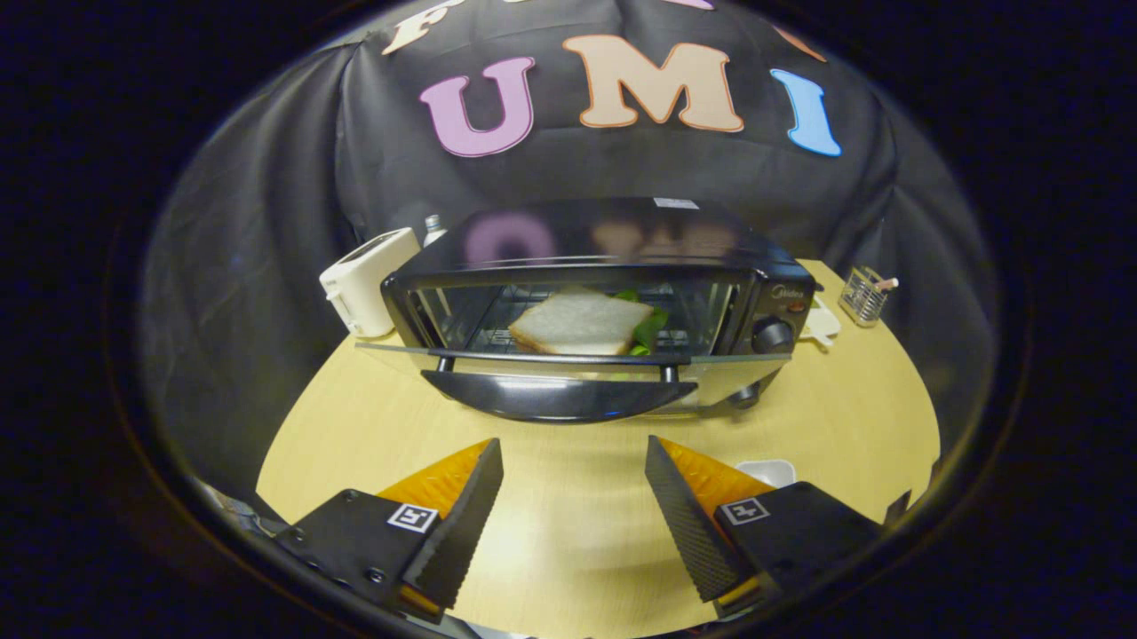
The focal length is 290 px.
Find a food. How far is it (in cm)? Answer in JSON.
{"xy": [579, 322], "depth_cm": 26.2}
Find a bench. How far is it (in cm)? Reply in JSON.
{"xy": [355, 444], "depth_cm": 28.2}
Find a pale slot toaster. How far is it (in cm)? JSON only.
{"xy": [366, 280], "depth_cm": 41.1}
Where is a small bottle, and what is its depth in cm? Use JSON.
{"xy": [433, 227], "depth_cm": 43.5}
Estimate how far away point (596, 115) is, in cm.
42.8
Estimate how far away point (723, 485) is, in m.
0.085
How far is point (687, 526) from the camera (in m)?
0.073
